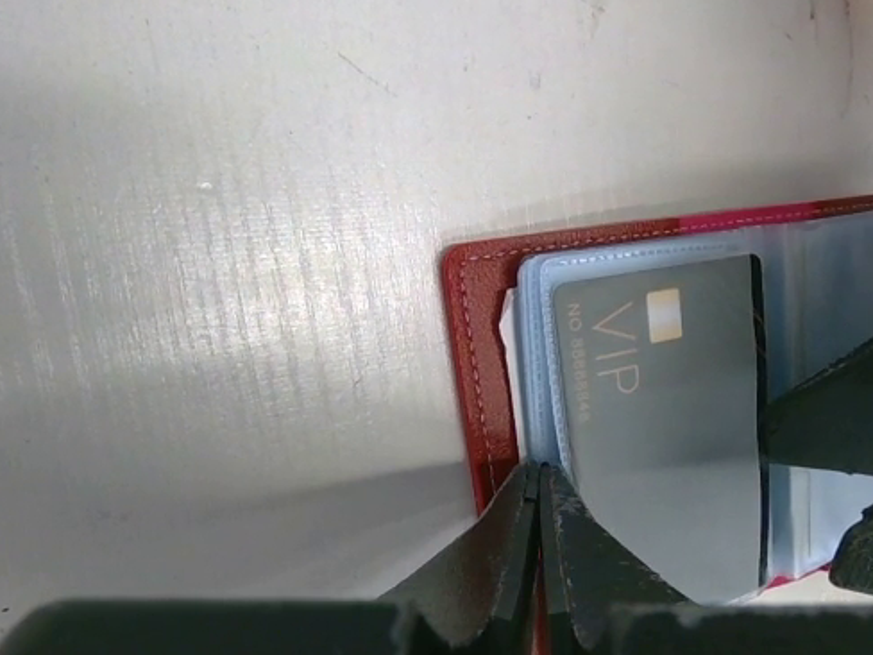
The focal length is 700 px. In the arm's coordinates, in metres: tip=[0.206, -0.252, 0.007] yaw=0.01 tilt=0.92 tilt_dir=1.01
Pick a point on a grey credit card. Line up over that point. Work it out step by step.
Grey credit card: pixel (659, 346)
Going straight down, the gripper lands at: (524, 474)
Gap right in the image ≈ 0.033 m
Gap up in the image ≈ 0.026 m
Image right, in the arm's axes = (cos(yaw), sin(yaw)) = (cos(0.01), sin(0.01)) = (1.000, 0.010)
Image up, in the arm's axes = (-sin(yaw), cos(yaw)) = (-0.010, 1.000)
Move = gap right × image right + gap up × image up = 0.033 × (1.000, 0.010) + 0.026 × (-0.010, 1.000) = (0.033, 0.026) m
Goal = tip + move = (0.206, -0.252) + (0.033, 0.026) = (0.239, -0.226) m
Length of the move = √(0.033² + 0.026²) = 0.042 m
Lined up before moving (within 0.02 m)? 0.042 ≥ 0.02, so no
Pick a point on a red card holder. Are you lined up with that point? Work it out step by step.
Red card holder: pixel (480, 269)
Going straight down, the gripper lands at: (524, 474)
Gap right in the image ≈ -0.011 m
Gap up in the image ≈ 0.043 m
Image right, in the arm's axes = (cos(yaw), sin(yaw)) = (cos(0.01), sin(0.01)) = (1.000, 0.010)
Image up, in the arm's axes = (-sin(yaw), cos(yaw)) = (-0.010, 1.000)
Move = gap right × image right + gap up × image up = -0.011 × (1.000, 0.010) + 0.043 × (-0.010, 1.000) = (-0.011, 0.043) m
Goal = tip + move = (0.206, -0.252) + (-0.011, 0.043) = (0.195, -0.209) m
Length of the move = √((-0.011)² + 0.043²) = 0.044 m
Lined up (within 0.02 m)? 0.044 ≥ 0.02, so no
